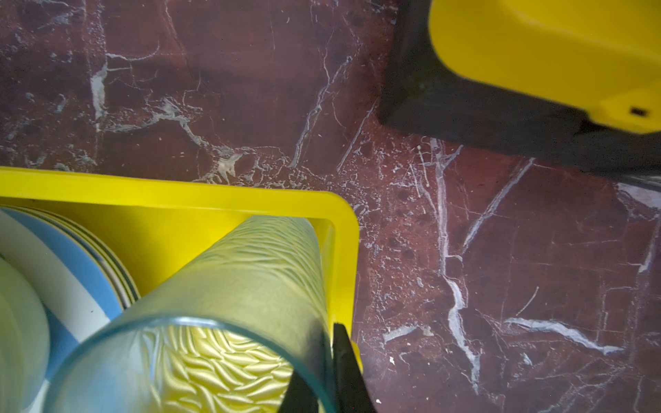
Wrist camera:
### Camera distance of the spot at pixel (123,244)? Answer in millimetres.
200

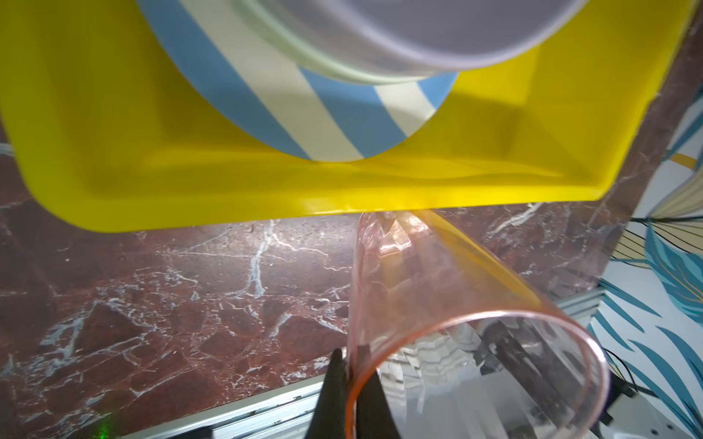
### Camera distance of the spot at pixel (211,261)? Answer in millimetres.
204

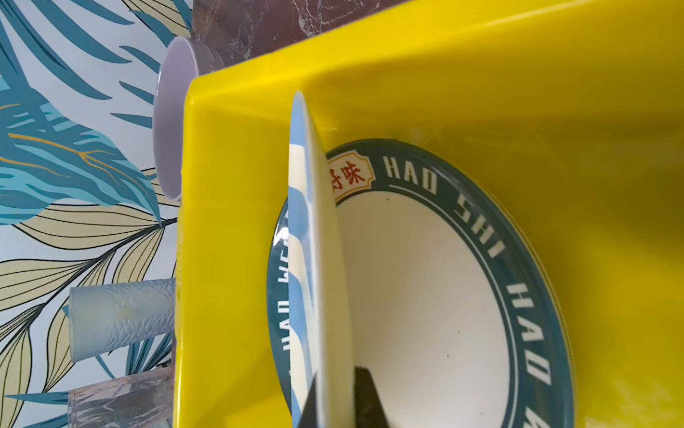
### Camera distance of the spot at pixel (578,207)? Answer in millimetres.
136

